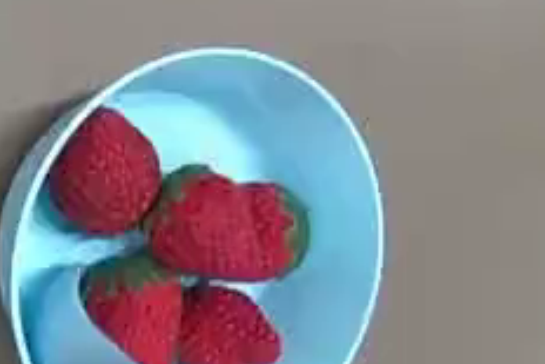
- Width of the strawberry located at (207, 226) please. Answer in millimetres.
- Around 28 mm.
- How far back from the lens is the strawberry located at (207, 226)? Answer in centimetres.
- Around 25.6 cm.
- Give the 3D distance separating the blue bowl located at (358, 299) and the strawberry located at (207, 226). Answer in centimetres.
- Around 6.0 cm.
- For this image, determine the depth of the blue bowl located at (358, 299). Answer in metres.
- Around 0.287 m.
